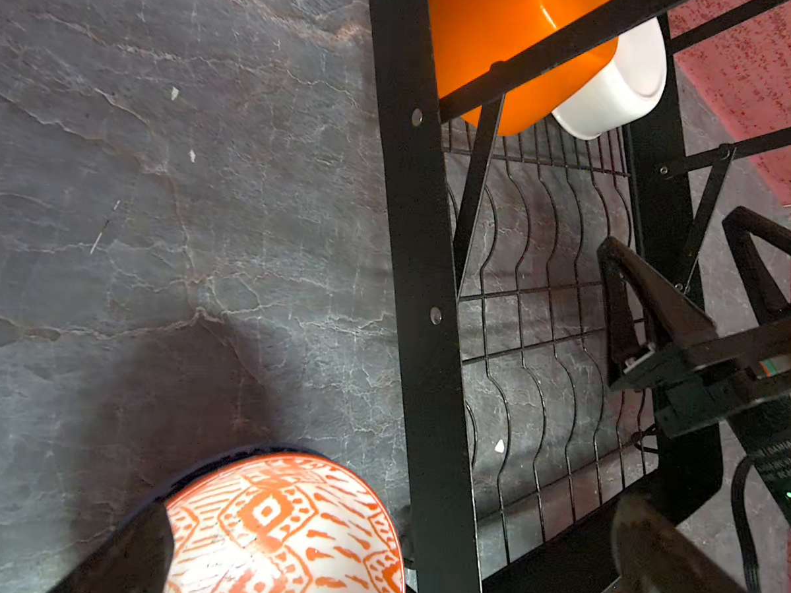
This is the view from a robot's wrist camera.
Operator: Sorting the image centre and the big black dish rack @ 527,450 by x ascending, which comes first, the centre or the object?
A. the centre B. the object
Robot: A
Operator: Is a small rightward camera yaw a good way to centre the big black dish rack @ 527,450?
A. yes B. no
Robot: A
